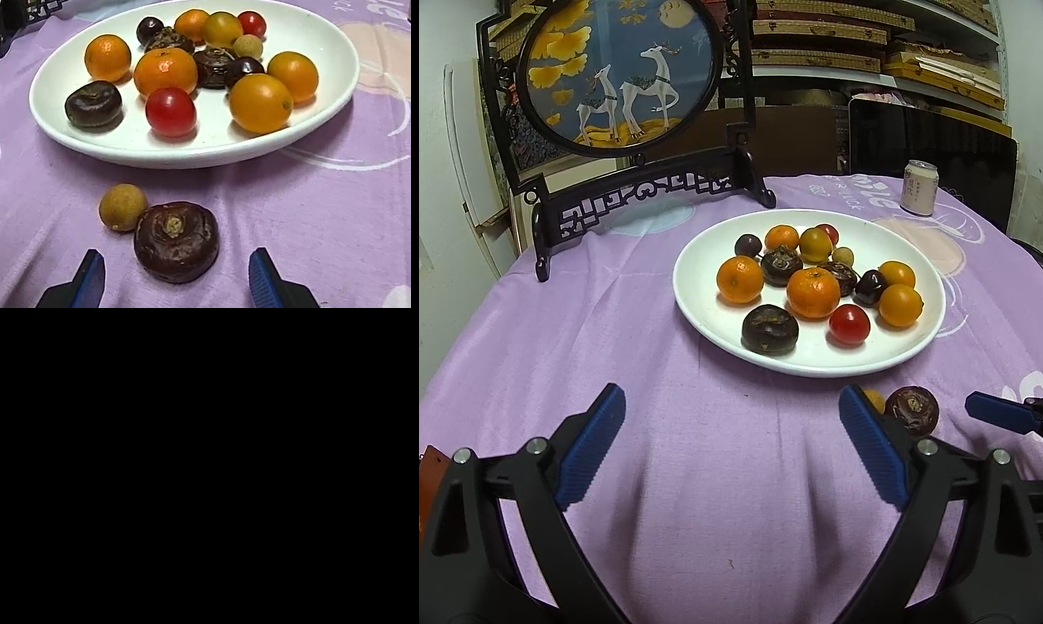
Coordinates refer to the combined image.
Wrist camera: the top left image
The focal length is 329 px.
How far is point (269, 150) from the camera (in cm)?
16.2
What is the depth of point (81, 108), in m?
0.207
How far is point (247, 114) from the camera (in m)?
0.179
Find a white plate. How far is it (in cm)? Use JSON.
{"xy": [220, 150], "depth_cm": 15.1}
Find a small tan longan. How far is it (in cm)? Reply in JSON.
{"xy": [122, 207], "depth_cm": 16.0}
